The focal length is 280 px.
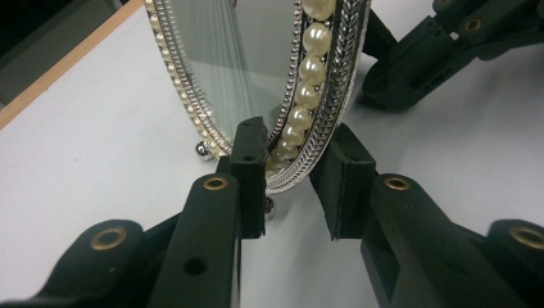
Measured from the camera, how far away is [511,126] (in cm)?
12.9

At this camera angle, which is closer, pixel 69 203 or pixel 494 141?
pixel 494 141

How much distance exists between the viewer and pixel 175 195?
0.163m

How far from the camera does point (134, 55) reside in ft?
0.904

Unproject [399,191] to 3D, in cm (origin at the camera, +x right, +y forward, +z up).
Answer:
(3.3, 7.2, -1.0)

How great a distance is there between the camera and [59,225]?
0.575ft

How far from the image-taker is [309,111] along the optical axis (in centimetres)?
8.8

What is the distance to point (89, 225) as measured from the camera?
0.168 metres

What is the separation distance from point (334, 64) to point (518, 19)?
8.2cm

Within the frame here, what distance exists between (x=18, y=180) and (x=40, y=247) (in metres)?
0.078

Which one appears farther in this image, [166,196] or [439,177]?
[166,196]

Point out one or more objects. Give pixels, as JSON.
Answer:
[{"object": "oval mirror", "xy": [257, 77]}]

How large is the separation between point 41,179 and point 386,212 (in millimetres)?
245

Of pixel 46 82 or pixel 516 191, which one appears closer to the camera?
pixel 516 191

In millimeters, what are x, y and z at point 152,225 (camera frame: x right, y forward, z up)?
(-67, 155, -40)

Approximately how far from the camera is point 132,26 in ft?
1.043

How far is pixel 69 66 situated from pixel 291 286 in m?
0.384

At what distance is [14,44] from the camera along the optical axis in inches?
52.37
